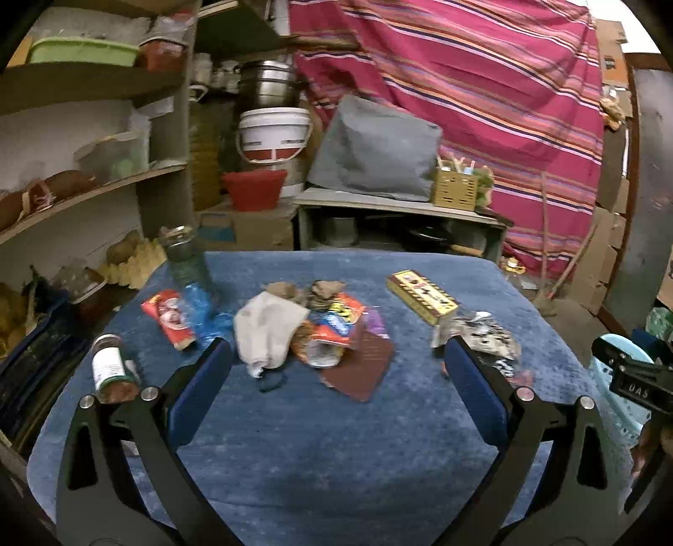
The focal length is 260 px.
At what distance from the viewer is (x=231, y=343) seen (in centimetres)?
26.9

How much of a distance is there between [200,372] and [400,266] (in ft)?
1.47

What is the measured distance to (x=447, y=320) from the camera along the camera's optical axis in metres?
0.35

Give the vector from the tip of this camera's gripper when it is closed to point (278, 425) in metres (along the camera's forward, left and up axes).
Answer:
(0.078, 0.054, -0.114)

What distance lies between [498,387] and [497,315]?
0.36m

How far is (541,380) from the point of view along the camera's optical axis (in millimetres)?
230

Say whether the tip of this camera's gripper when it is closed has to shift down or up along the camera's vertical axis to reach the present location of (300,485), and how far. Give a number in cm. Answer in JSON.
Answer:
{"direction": "down", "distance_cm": 14.1}

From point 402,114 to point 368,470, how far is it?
965 millimetres

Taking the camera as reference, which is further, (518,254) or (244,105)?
(518,254)

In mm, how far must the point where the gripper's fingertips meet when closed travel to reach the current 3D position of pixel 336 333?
137

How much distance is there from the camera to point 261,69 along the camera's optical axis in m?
0.77

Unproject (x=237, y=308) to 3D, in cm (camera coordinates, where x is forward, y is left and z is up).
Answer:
(36.9, 14.9, -6.2)

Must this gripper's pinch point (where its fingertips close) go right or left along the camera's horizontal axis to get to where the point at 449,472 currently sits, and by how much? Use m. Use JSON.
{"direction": "right", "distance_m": 0.098}

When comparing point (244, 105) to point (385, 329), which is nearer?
point (385, 329)

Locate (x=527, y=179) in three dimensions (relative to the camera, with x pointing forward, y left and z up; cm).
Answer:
(107.2, -103.8, 47.6)

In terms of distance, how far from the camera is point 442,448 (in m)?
0.18

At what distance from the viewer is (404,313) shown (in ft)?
1.24

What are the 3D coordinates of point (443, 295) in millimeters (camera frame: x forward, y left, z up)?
(382, -168, -44)

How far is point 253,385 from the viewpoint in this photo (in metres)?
0.25

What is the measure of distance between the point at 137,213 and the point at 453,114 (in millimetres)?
1385

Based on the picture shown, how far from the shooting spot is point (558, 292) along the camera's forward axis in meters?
1.25

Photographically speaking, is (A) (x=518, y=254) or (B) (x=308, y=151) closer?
(B) (x=308, y=151)

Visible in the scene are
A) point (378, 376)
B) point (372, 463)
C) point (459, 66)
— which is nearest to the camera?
point (372, 463)

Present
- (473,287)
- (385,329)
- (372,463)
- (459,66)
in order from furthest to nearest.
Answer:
(459,66), (473,287), (385,329), (372,463)

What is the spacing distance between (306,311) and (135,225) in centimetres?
86.5

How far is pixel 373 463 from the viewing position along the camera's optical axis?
174 mm

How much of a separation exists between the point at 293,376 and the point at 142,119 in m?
0.87
